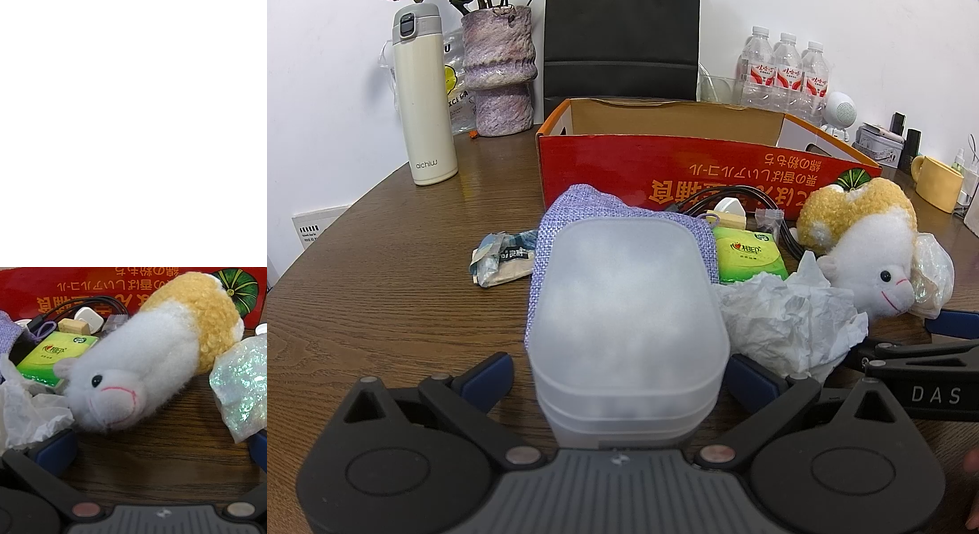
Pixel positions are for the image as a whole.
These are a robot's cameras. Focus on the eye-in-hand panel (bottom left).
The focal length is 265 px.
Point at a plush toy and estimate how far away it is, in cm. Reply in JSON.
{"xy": [153, 352], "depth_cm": 12.5}
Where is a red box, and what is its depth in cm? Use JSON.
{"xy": [125, 285], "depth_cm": 24.1}
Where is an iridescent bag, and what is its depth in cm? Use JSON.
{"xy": [260, 384], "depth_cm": 12.0}
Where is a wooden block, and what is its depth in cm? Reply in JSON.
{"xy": [73, 327], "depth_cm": 22.8}
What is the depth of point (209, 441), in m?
0.158
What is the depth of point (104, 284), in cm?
24.1
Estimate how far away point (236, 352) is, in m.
0.131
